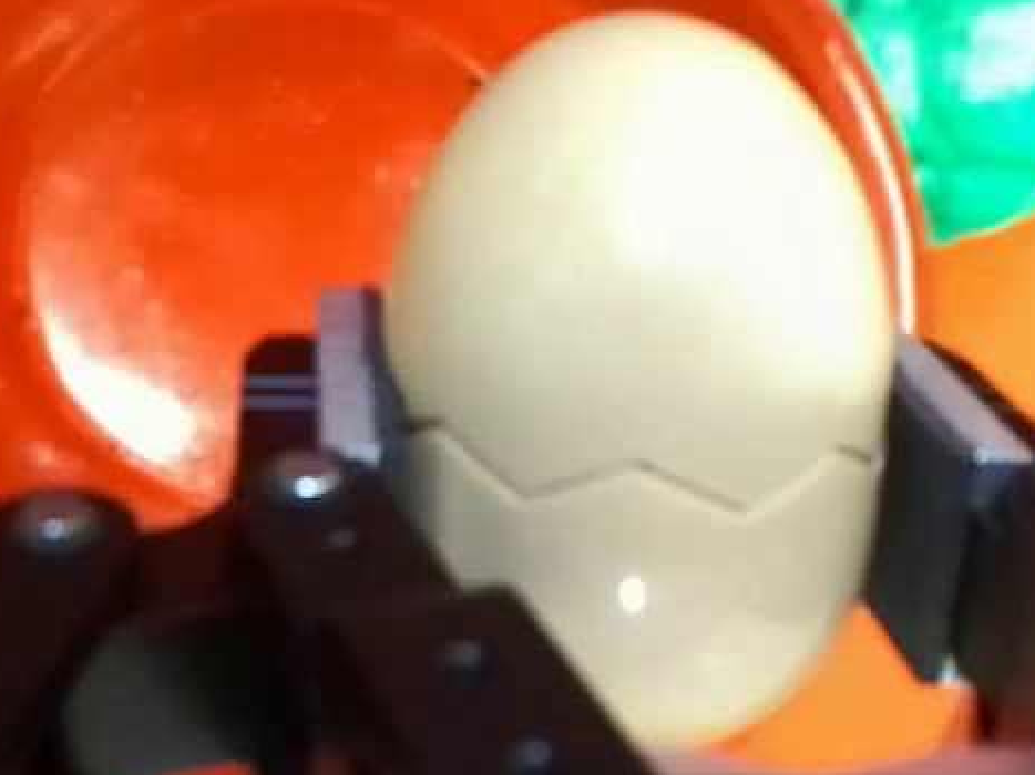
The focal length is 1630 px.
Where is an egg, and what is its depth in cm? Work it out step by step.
Position in the image: (634, 295)
Edge pixels: (388, 349), (885, 405)
Apparent size = sqrt((885 - 388)^2 + (405 - 349)^2) = 500 px
True size ≈ 4.3 cm
Depth = focal length * true size / apparent size = 1630 * 4.3 / 500 = 14.0 cm
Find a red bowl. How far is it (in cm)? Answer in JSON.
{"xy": [94, 118], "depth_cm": 25.1}
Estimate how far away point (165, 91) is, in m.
0.250
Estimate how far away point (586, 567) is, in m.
0.133
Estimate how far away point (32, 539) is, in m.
0.116
